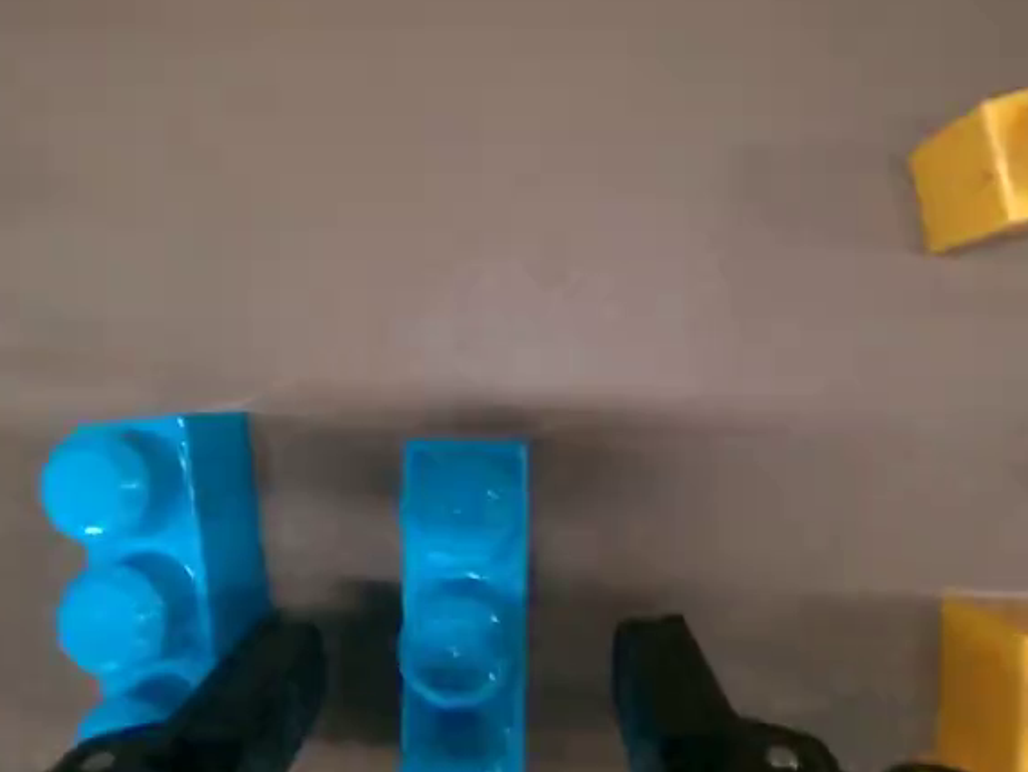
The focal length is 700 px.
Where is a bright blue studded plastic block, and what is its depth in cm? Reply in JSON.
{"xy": [156, 494], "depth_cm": 16.6}
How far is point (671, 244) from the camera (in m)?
0.210
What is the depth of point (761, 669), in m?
0.210
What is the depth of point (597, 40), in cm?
21.0
